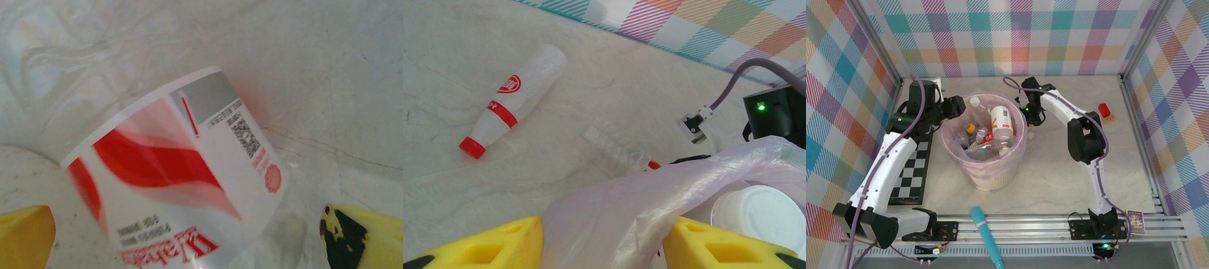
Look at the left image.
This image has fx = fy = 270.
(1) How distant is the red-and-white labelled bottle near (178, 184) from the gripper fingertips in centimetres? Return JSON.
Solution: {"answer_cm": 3.1}
